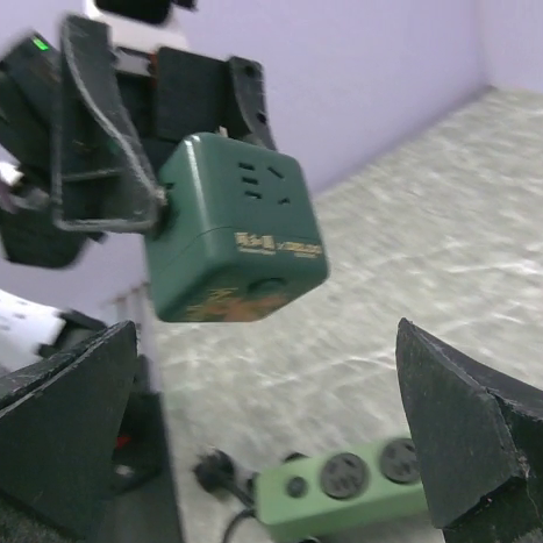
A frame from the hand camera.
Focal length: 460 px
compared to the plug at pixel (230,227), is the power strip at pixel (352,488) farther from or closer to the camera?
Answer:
Farther.
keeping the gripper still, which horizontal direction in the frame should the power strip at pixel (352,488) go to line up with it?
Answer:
Left.
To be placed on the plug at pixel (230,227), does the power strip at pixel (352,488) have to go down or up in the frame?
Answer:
Up.
